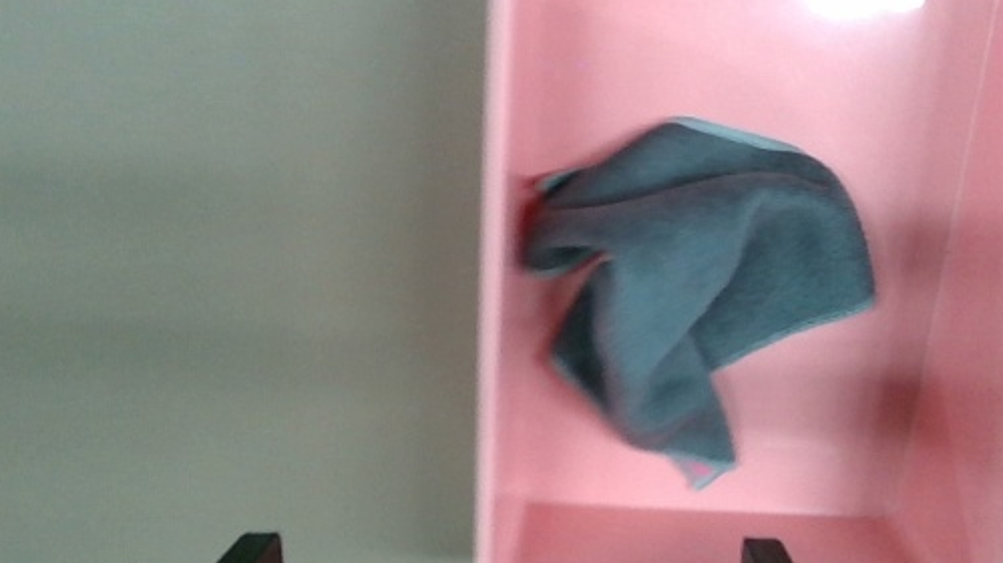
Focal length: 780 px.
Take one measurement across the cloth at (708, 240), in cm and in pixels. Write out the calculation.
Actual size ≈ 16.7 cm
Endpoints: (580, 391), (789, 145)
Apparent size = √((789 − 580)² + (391 − 145)²) = 323 px
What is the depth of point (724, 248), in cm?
35.9
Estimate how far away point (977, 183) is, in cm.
38.5
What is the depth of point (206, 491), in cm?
43.8
